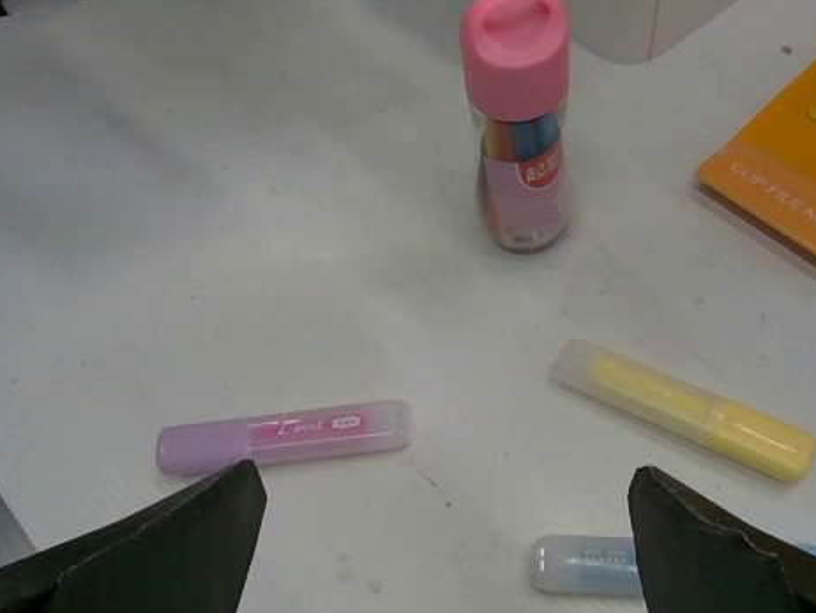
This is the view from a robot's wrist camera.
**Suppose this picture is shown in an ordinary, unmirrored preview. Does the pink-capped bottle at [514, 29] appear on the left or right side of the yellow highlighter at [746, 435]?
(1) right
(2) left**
2

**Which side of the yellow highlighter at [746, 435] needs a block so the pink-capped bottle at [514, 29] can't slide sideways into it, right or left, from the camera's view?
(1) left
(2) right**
1

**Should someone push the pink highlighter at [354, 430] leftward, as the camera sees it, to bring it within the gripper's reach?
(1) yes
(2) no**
2

